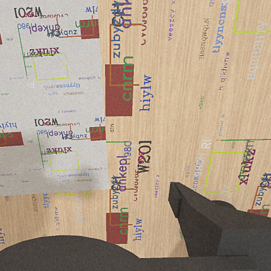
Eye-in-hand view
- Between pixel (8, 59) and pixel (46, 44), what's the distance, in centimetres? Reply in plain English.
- The vector from pixel (8, 59) to pixel (46, 44) has a length of 4.9 centimetres.
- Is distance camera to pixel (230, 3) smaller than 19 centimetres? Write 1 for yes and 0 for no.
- 0
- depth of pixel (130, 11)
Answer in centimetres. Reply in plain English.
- The z-distance from the camera to pixel (130, 11) is 27.0 centimetres.
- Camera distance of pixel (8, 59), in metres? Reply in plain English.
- Pixel (8, 59) has a depth from the camera of 0.269 metres.
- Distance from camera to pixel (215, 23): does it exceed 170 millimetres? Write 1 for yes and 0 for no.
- 1
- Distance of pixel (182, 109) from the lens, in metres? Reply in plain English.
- The distance between the lens and pixel (182, 109) is 0.324 metres.
